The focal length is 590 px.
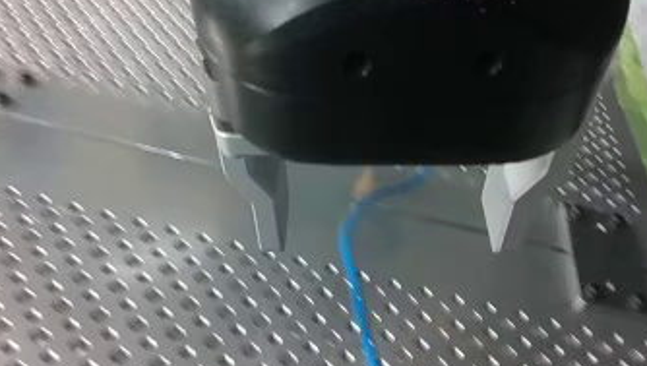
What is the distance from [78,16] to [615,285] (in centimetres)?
49.5

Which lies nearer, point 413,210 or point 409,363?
point 409,363

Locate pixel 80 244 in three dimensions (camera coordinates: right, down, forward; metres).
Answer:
(-0.138, 0.036, 0.341)

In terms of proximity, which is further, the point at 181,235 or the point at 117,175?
the point at 117,175

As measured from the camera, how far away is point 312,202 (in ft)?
1.316

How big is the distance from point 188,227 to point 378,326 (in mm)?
131

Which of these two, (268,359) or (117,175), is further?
(117,175)

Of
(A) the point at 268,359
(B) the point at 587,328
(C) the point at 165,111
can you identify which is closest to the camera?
(A) the point at 268,359

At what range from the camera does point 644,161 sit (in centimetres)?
51.3

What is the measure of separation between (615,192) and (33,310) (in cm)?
42.0

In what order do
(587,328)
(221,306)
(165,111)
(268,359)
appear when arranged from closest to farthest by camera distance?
(268,359), (221,306), (587,328), (165,111)

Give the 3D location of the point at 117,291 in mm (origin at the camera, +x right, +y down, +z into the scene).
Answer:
(-111, 59, 321)

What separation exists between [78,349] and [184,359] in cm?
5.1

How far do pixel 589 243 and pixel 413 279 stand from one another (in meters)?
0.142

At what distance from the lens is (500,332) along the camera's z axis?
33.8 centimetres

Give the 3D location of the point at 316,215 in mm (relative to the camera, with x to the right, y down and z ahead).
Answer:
(-5, 22, 391)

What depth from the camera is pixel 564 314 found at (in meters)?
0.357

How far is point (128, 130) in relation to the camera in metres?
0.430

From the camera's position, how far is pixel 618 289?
14.85 inches

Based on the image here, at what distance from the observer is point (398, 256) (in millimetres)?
374

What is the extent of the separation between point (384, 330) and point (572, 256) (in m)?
0.157

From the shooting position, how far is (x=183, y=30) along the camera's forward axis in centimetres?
56.0

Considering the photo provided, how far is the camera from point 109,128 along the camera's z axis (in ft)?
1.404
